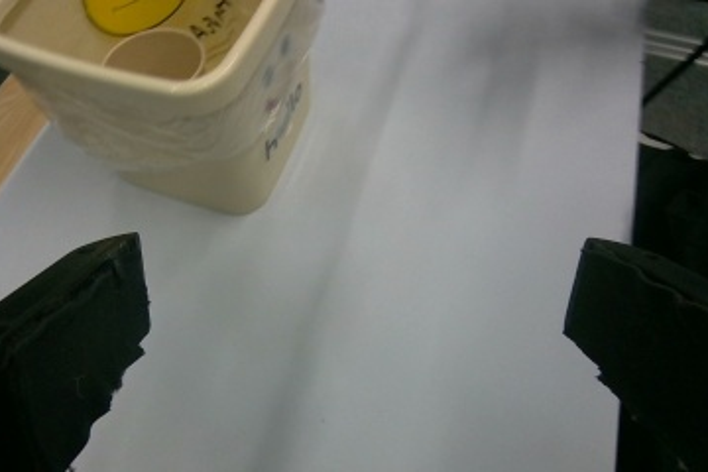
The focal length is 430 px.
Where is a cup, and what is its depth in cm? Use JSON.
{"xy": [158, 54], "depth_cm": 34.9}
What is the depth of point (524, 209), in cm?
33.5
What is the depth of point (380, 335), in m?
0.301
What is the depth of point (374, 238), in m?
0.330
